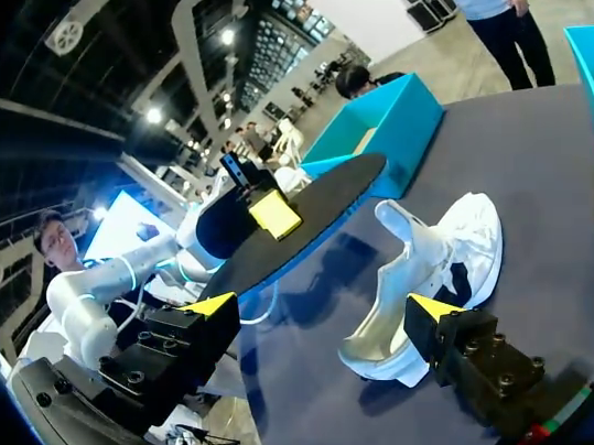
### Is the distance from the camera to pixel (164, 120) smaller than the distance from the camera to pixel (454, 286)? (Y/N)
N

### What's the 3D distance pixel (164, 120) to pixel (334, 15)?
18.4 ft

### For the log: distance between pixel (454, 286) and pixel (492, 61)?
9.3 ft

